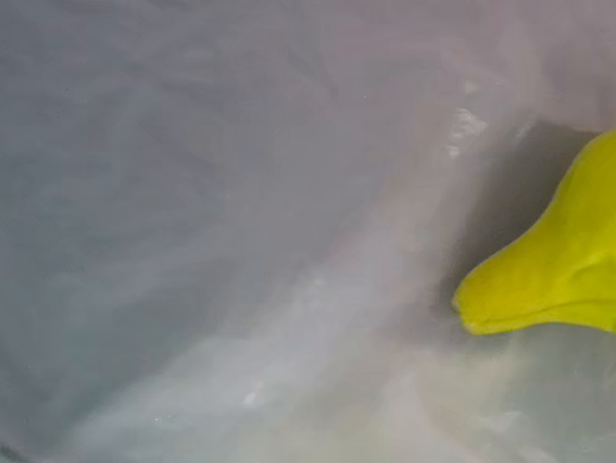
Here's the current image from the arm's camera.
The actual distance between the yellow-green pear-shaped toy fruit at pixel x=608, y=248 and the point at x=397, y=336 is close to 79 millimeters.
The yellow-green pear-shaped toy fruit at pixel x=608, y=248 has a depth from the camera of 142 millimeters.
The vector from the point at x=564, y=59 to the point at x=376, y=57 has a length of 70 millimeters.
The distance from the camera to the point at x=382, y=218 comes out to 181 millimeters.
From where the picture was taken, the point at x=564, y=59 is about 177 millimeters away.
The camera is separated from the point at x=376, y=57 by 173 millimeters.
